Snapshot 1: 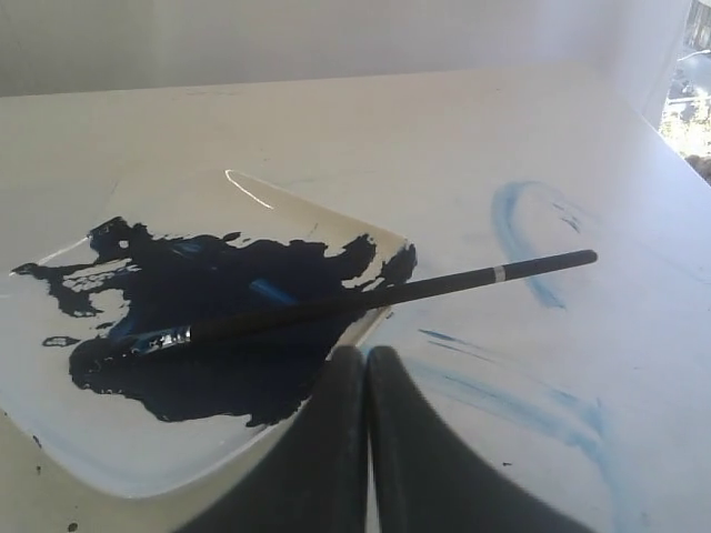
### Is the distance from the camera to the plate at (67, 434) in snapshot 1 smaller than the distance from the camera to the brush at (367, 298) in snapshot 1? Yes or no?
yes

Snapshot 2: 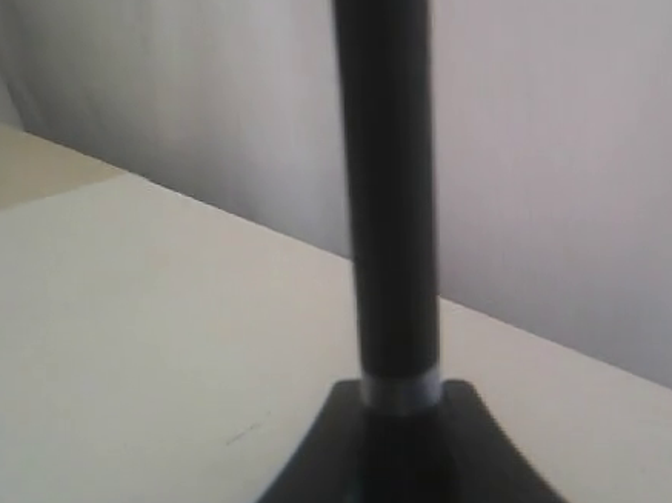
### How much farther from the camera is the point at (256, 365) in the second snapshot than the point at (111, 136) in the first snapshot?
9.3 cm

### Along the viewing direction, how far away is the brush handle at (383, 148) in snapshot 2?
8.0 cm

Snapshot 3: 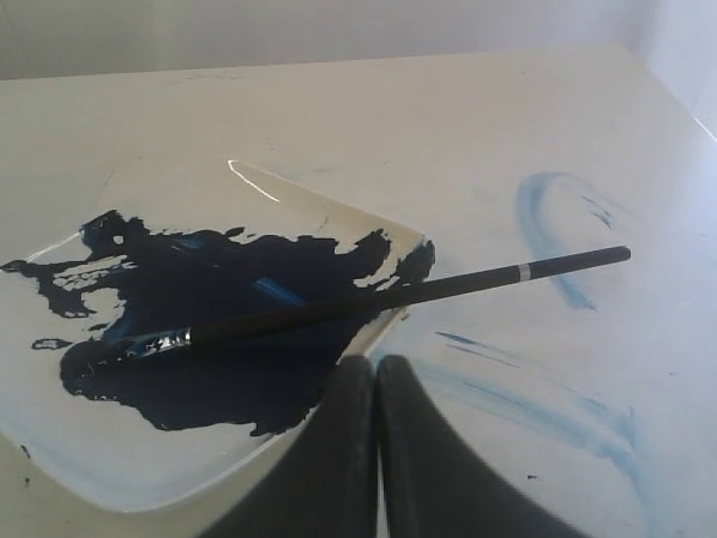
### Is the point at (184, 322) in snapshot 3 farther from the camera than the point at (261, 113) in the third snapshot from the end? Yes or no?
no

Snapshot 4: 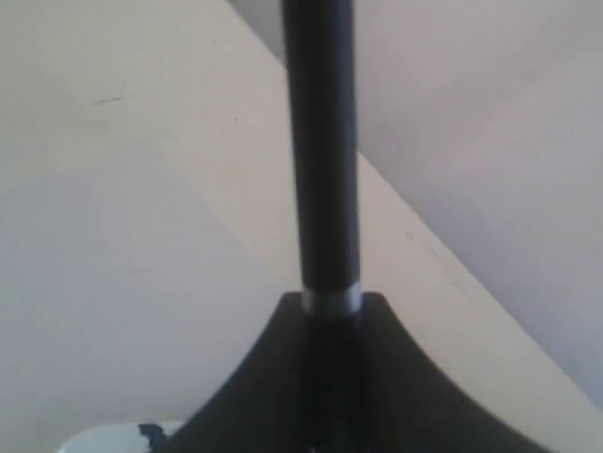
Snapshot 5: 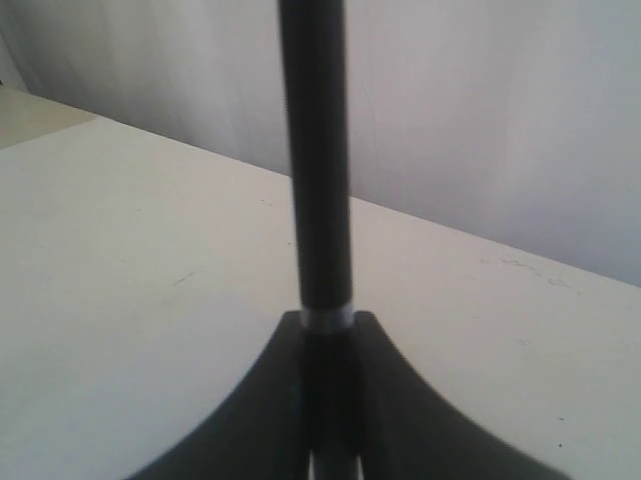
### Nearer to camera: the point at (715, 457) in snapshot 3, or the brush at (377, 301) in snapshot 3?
the point at (715, 457) in snapshot 3

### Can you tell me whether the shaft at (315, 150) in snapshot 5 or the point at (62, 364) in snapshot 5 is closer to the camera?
the shaft at (315, 150) in snapshot 5

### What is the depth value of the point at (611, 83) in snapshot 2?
62.9 cm

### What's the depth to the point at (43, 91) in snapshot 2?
209.8 cm

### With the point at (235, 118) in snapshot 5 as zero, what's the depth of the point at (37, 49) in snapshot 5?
80.8 cm

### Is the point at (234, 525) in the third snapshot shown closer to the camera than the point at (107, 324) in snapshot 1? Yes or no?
yes

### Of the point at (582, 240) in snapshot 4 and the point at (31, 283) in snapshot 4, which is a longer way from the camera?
the point at (582, 240) in snapshot 4

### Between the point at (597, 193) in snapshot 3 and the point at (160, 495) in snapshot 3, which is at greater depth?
the point at (597, 193) in snapshot 3

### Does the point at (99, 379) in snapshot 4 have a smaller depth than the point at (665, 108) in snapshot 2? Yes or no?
yes

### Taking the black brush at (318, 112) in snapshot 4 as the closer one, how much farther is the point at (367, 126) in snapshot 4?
68.0 cm

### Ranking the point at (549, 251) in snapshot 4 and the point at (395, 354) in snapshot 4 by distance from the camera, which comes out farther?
the point at (549, 251) in snapshot 4

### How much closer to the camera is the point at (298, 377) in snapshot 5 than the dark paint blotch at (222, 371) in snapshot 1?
23.1 cm

